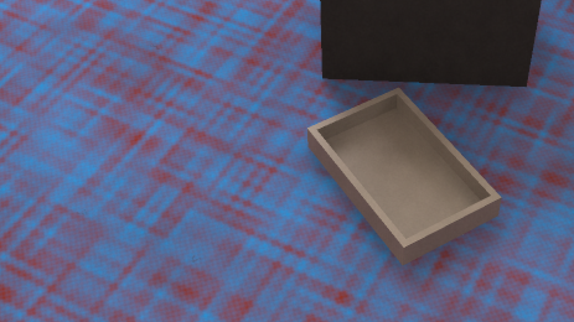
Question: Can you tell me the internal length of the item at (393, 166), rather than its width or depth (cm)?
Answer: 6.2 centimeters.

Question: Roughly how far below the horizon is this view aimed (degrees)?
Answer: 49°.

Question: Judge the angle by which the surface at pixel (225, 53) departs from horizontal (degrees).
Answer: 0°.

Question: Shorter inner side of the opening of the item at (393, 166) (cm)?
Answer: 3.7 centimeters.

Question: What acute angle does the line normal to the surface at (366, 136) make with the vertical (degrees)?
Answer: 0°.

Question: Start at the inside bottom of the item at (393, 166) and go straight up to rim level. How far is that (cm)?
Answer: 0.8 centimeters.

